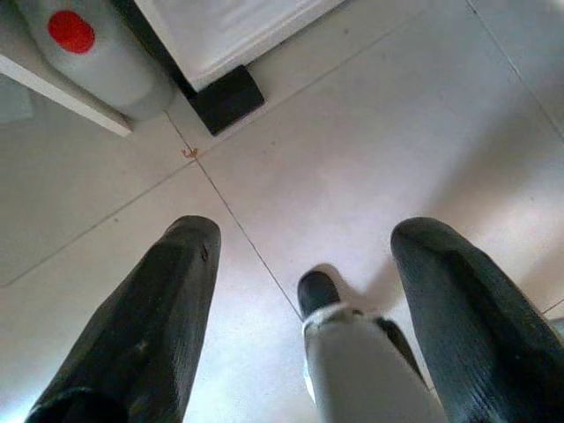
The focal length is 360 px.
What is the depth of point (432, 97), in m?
0.658
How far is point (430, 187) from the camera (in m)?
0.646
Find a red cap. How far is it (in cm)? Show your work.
Pixel: (87, 46)
Edges: (59, 46), (83, 19)
Size in the image = √((83 − 59)² + (46 − 19)²) = 36 px
Actual size ≈ 4.2 cm
Depth = focal length × actual size / size in the image = 360 × 4.2 / 36 = 42.0 cm
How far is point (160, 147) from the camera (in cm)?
66.7
